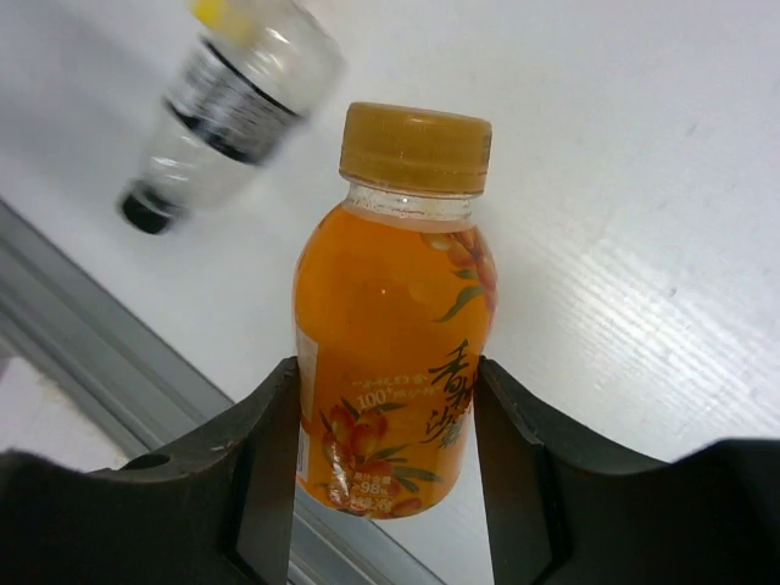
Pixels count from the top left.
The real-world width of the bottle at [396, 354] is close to 2.2 inches.
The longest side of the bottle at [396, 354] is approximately 4.5 inches.
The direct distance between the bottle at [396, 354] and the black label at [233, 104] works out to 7.1 inches.
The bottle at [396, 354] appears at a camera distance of 4.9 inches.
